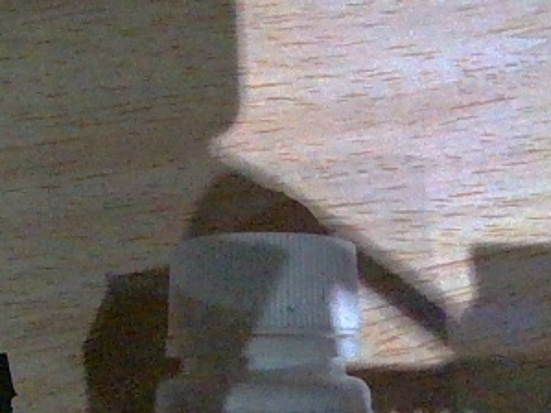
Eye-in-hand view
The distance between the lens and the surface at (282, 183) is 0.121 m.
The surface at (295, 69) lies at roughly 0.126 m from the camera.
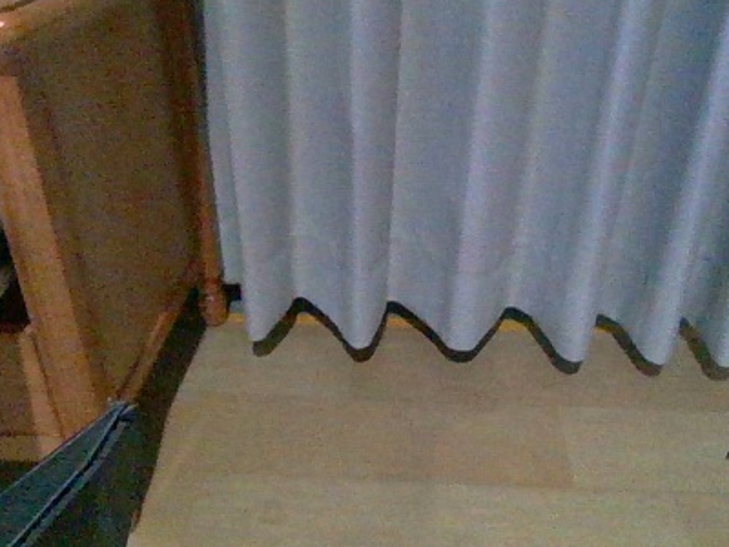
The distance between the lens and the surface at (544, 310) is 0.932 m.
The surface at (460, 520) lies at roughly 0.745 m from the camera.
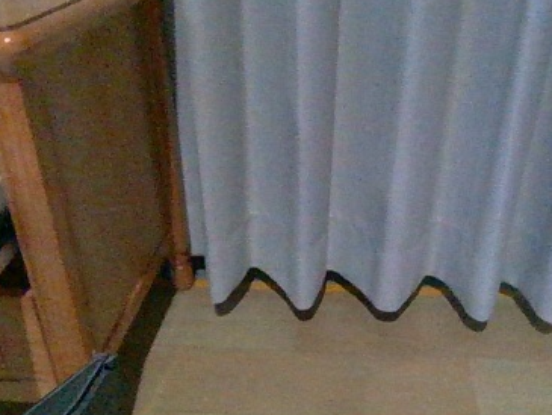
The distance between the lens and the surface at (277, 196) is 0.887 m.
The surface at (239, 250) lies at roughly 0.932 m from the camera.
